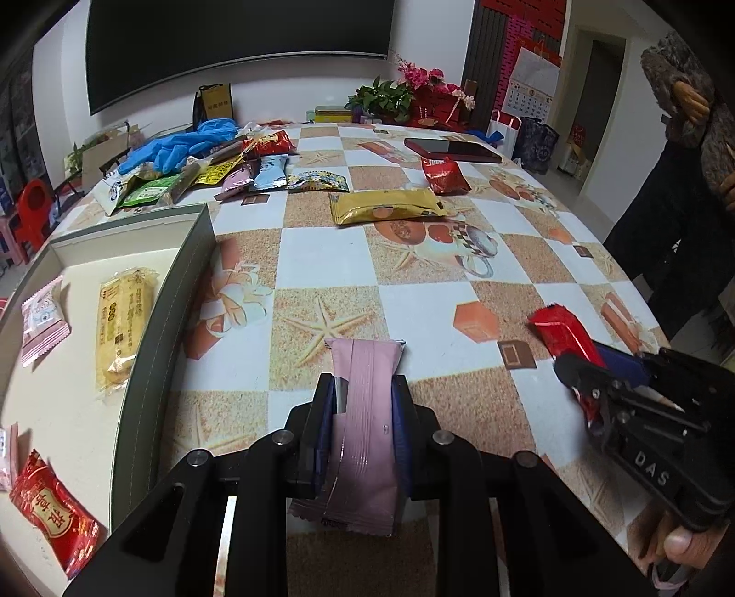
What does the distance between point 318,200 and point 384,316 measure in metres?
0.12

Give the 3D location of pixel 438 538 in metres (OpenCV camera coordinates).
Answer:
(0.029, 0.085, 0.078)

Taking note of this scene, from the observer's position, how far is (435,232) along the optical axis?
19.8 centimetres

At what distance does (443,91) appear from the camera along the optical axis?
0.95m

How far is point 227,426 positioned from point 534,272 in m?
0.22

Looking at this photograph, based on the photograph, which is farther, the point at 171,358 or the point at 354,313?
the point at 354,313

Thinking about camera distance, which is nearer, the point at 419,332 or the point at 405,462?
the point at 405,462

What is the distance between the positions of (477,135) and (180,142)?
1339 millimetres

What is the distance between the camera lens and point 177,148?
0.25m

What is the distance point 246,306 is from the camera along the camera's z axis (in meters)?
0.14

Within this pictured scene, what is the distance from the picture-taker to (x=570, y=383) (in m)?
0.12

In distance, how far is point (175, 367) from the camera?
4.45 inches

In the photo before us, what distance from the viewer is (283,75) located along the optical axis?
954mm

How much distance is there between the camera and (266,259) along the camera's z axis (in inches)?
6.46

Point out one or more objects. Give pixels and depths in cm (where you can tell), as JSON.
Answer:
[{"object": "yellow packet", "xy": [122, 321], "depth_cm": 10.7}, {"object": "gold packet", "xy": [385, 206], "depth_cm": 19.2}, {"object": "person", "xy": [680, 183]}, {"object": "grey open box", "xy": [183, 285], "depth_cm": 12.4}, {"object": "dark phone", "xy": [453, 149], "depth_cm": 33.2}, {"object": "pink snack packet", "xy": [367, 413], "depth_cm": 10.3}]

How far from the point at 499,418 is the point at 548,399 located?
0.03 metres

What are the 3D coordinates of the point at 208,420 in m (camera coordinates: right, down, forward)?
(-0.064, 0.045, 0.100)

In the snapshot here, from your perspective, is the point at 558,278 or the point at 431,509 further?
the point at 558,278
